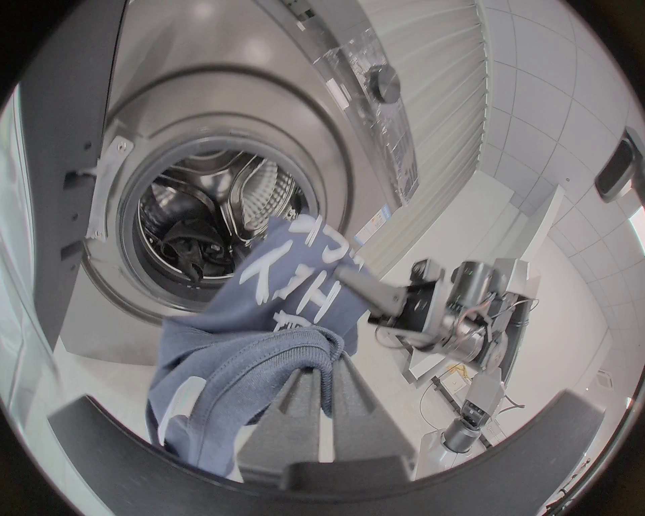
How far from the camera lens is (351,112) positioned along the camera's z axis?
191mm

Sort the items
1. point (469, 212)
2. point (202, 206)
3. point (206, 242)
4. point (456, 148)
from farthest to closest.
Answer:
point (469, 212) > point (456, 148) > point (202, 206) > point (206, 242)

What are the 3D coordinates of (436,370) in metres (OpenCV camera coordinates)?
(1.149, 1.142, 1.367)

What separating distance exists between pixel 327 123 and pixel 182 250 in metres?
0.364

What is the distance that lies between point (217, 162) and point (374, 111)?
1.246ft

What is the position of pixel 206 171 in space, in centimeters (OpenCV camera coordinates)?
(-29.8, -22.1, 36.6)

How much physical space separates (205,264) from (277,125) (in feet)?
1.227

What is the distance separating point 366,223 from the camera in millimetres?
390

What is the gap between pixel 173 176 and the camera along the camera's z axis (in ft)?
1.099

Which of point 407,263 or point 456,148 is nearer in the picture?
point 456,148

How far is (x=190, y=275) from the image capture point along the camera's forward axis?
301 millimetres

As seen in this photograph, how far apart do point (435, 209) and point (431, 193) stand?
1.409 ft

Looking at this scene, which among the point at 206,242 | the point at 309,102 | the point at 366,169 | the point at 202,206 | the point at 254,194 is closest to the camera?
the point at 309,102

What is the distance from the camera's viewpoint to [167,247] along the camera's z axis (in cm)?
28.7

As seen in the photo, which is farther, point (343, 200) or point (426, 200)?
point (426, 200)

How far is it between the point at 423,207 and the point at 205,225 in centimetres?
199.1

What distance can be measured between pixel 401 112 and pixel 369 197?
17.1 cm

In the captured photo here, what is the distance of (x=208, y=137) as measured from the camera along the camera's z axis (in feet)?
0.457

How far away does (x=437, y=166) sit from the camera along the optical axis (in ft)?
4.348

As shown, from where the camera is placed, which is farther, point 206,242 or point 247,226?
point 247,226

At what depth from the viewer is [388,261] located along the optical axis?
2222mm

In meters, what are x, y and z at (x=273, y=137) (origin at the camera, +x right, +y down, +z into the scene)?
(-0.059, -0.146, 0.181)

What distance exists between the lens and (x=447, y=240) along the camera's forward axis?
207.2 cm
